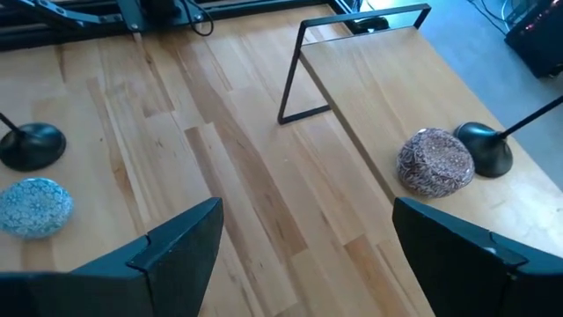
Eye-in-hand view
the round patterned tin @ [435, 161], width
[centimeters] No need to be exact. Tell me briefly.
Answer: For the round patterned tin @ [435, 161], the width is 7cm.
